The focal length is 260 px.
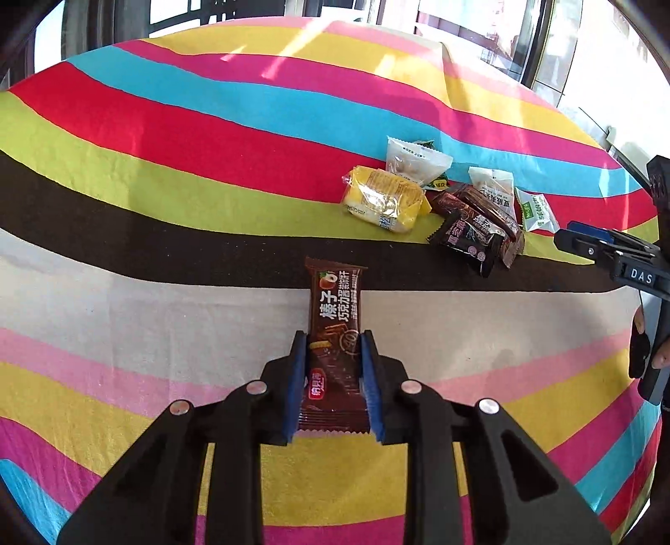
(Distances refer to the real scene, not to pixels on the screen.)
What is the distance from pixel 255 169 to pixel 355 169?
0.082m

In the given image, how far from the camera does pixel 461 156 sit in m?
0.267

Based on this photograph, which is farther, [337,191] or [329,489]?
[337,191]

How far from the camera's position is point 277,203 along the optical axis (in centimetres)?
19.0

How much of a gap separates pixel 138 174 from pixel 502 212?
1.056 ft

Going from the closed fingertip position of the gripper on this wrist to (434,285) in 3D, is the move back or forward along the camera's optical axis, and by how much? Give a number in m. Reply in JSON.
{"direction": "forward", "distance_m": 0.035}

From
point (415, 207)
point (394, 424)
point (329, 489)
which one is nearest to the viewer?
point (394, 424)

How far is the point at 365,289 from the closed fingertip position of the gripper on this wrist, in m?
0.042

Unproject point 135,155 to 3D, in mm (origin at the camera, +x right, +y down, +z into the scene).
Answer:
(-149, -90, 136)

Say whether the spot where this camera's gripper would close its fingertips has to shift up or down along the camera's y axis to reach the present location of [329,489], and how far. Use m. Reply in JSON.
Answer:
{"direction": "down", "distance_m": 0.059}

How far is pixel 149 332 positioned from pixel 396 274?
158 mm

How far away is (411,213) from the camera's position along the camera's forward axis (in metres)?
0.171

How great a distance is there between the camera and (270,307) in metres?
0.141

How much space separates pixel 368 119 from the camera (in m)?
0.234

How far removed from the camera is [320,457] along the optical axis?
0.095 metres

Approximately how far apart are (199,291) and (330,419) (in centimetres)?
10.4

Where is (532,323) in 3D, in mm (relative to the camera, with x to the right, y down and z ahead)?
(154, 37, 155)

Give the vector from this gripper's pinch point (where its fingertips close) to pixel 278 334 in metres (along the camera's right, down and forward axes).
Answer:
(-0.029, -0.004, 0.001)

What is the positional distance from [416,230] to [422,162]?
64 mm

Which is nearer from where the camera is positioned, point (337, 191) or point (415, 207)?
point (415, 207)

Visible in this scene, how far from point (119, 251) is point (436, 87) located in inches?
14.10

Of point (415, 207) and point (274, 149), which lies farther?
point (274, 149)

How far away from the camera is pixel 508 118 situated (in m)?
0.251

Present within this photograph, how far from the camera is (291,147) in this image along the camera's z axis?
21.1 cm

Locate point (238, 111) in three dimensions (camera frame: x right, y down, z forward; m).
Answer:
(-0.090, -0.154, 0.196)

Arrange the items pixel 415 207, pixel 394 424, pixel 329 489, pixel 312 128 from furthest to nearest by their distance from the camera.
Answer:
pixel 312 128 > pixel 415 207 > pixel 329 489 > pixel 394 424

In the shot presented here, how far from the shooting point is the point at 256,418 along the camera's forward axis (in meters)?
0.066
